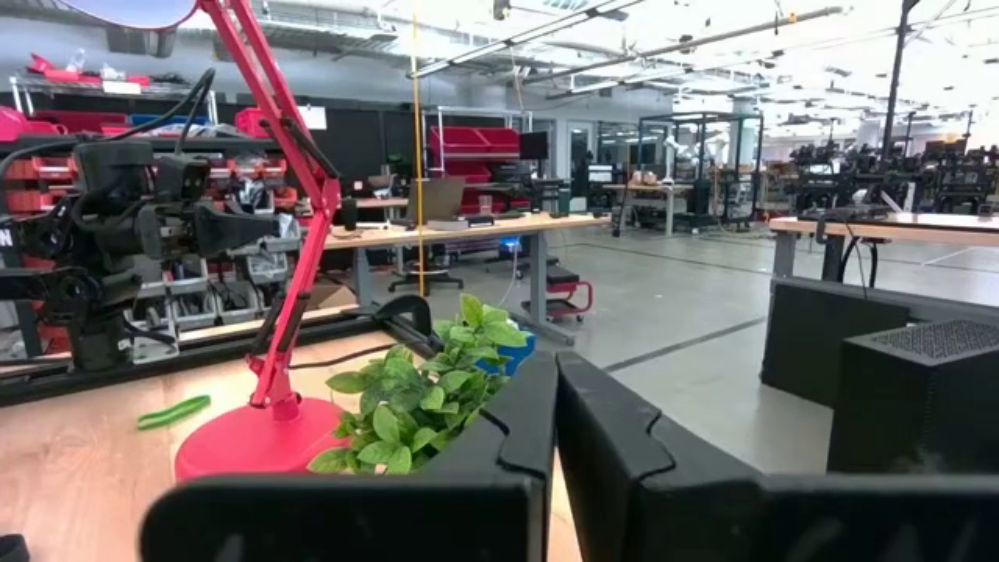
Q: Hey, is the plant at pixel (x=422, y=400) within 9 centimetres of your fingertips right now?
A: Nope
